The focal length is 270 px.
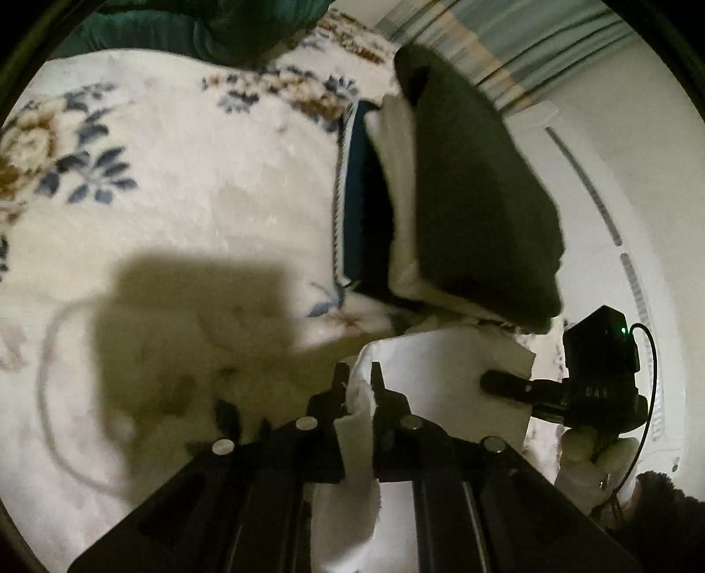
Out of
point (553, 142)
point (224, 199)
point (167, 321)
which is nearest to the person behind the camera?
point (167, 321)

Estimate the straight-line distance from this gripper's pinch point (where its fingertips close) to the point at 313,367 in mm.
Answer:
119

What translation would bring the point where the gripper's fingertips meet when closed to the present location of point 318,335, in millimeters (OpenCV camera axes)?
(-36, 0, 125)

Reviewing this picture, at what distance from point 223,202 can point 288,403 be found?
0.669ft

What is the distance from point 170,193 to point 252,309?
0.147 m

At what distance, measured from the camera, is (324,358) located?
0.250 meters

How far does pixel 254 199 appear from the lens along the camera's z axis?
264 millimetres

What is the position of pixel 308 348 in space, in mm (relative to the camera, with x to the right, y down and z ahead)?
(-44, 45, 244)

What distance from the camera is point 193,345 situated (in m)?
0.181

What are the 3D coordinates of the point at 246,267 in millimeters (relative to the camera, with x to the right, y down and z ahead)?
(-101, -30, 235)

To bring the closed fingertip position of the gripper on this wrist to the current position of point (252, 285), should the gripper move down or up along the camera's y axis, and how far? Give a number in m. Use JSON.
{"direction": "up", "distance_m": 0.047}

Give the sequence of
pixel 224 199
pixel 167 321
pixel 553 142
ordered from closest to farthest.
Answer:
pixel 167 321, pixel 224 199, pixel 553 142

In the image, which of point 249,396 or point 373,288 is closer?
point 249,396

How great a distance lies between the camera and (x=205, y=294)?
20.1 centimetres

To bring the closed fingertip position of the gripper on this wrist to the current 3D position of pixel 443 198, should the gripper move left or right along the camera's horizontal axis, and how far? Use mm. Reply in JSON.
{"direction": "right", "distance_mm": 87}

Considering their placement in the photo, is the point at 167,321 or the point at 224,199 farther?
the point at 224,199

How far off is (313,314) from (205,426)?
5.70 inches

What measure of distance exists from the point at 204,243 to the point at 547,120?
1.702 meters

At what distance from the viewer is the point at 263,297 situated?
0.771ft

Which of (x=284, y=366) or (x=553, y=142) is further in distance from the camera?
(x=553, y=142)

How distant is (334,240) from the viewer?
310 mm

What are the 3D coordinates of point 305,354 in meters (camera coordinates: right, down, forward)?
(-0.046, 0.050, 0.240)

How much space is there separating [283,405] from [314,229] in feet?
0.627

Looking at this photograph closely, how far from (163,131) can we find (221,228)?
164 mm

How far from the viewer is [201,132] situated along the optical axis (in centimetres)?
24.3

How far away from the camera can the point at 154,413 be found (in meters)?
0.142

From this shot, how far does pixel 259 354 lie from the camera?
0.214m
